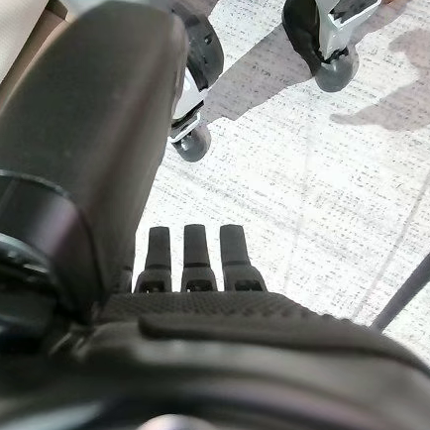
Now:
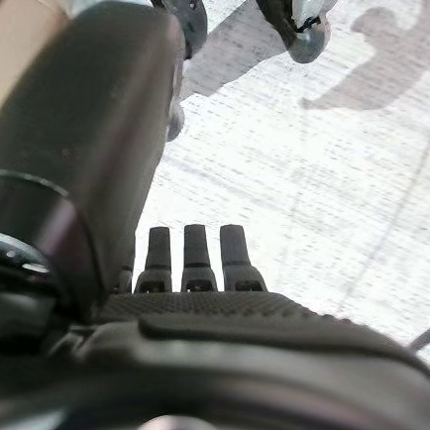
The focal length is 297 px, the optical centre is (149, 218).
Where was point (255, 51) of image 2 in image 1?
[283, 79]
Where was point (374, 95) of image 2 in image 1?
[402, 124]
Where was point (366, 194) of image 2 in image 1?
[393, 223]
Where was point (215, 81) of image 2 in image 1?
[242, 106]
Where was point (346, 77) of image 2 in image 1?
[373, 106]
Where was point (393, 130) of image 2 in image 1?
[423, 160]
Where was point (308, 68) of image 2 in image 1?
[336, 97]
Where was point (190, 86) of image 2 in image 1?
[218, 110]
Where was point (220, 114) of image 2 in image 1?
[246, 137]
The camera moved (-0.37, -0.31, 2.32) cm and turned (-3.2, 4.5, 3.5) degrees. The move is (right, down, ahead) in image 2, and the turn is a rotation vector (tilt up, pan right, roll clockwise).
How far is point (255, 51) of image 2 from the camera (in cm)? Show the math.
Match in image 1: (283, 79)
Lens distortion: small
With the camera's turn undone = (283, 79) rotated by (3.2, -4.5, -3.5) degrees = (250, 56)
Disparity in x = 250 - 255 = -5 px, too small to triangulate
Depth by eye ~ 61.6 cm
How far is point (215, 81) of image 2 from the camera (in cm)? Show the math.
Match in image 1: (242, 106)
Lens distortion: small
With the camera's turn undone = (242, 106) rotated by (3.2, -4.5, -3.5) degrees = (211, 84)
Disparity in x = 211 - 215 = -4 px, too small to triangulate
Depth by eye ~ 62.8 cm
